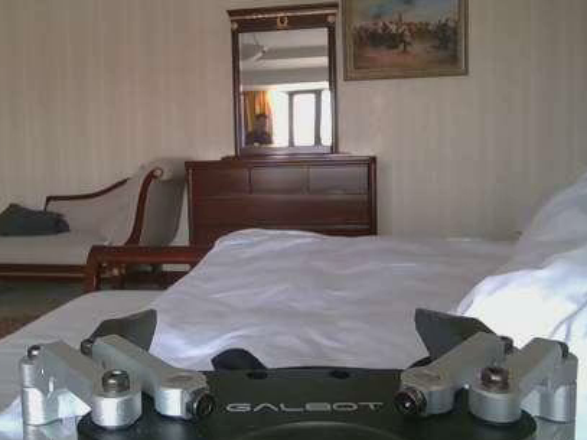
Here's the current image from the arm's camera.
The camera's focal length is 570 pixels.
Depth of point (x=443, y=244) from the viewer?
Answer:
1.68 meters
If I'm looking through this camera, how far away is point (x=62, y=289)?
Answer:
3.61 meters
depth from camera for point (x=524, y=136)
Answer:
3.54 meters
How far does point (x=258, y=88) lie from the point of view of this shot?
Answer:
3.63 meters
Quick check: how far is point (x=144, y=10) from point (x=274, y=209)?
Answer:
1.64 meters
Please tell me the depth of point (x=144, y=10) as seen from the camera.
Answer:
3.67 meters
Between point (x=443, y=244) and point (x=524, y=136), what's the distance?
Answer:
2.18 meters
